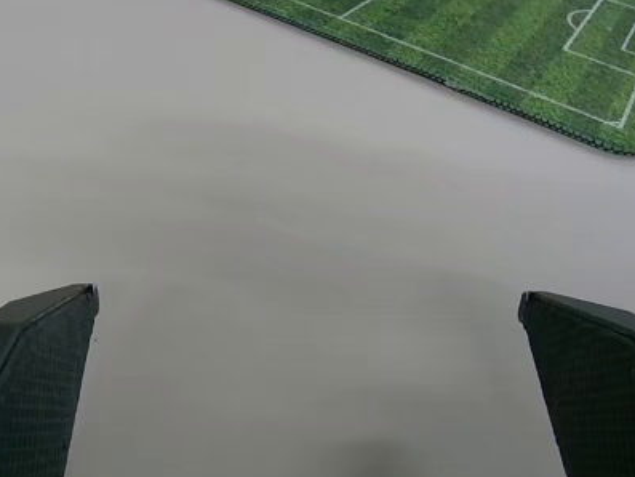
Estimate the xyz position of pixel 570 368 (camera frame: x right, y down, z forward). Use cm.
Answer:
(3.5, 1.8, 8.9)

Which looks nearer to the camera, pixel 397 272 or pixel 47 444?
pixel 47 444

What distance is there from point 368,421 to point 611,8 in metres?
0.260

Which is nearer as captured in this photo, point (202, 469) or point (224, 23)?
point (202, 469)

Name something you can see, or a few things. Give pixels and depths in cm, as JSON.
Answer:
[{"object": "field mat", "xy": [424, 0], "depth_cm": 27.0}]

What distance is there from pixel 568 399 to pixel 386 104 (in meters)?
0.134

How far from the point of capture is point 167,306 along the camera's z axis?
0.407 ft

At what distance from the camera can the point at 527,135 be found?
0.206m

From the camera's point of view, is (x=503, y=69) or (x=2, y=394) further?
(x=503, y=69)

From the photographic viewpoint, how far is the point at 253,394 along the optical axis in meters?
0.113

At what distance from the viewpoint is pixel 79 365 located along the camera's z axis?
0.087m

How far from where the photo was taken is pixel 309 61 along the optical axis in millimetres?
219

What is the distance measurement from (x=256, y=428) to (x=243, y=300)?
2.9 centimetres

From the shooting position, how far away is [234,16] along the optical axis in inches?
9.23

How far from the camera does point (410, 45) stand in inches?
9.19

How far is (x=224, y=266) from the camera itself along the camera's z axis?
135 millimetres

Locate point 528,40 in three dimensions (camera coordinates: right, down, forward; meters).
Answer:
(0.081, -0.076, 0.255)
